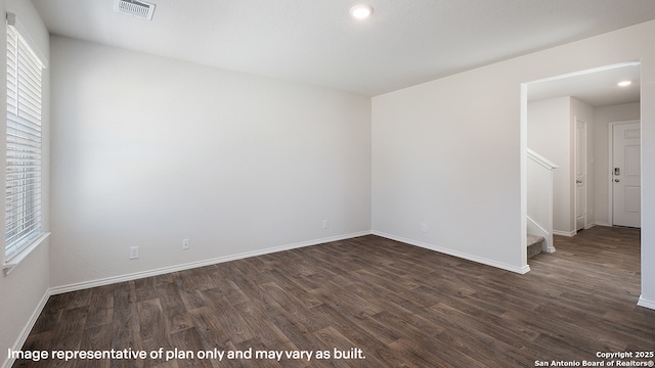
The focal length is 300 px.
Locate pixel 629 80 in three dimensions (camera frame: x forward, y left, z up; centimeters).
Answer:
(428, -435, 149)

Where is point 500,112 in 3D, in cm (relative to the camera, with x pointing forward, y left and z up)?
(358, -208, 85)

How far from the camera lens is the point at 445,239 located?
167 inches

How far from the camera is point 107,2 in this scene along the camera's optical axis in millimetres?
2342

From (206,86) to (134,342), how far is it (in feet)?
9.25

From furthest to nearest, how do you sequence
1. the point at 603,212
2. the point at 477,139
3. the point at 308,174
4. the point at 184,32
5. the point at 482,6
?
the point at 603,212, the point at 308,174, the point at 477,139, the point at 184,32, the point at 482,6

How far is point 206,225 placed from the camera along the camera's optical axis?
3.74 metres

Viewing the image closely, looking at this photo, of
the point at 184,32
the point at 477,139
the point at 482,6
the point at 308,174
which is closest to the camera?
the point at 482,6

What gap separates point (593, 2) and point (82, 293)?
508 cm

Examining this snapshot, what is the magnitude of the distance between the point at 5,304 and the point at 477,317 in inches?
128

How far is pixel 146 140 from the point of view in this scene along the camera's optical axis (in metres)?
3.31

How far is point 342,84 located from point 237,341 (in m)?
3.70

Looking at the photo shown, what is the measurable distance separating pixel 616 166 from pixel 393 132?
4.82m

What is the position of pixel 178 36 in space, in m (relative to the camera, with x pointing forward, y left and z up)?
(2.89, 1.44, 1.43)

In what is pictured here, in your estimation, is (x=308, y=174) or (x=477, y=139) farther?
(x=308, y=174)

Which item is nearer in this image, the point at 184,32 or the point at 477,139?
the point at 184,32

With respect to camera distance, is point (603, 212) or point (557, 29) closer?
point (557, 29)

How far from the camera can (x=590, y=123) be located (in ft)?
19.8

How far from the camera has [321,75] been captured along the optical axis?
13.5 ft

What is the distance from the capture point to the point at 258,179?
414 cm

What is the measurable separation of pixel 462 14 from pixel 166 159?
3.32m

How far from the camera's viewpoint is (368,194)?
5.43 m

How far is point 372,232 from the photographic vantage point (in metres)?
5.46
